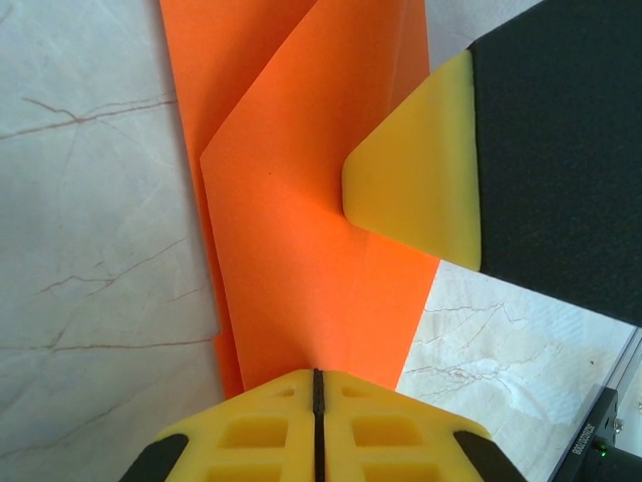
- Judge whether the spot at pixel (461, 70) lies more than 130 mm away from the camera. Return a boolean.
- false
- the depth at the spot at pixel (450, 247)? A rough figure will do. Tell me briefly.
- About 65 mm from the camera.
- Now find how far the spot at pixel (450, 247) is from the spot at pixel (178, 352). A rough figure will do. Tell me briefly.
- About 60 mm.
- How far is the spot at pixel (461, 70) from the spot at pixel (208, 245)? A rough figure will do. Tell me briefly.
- Best guess: 60 mm.
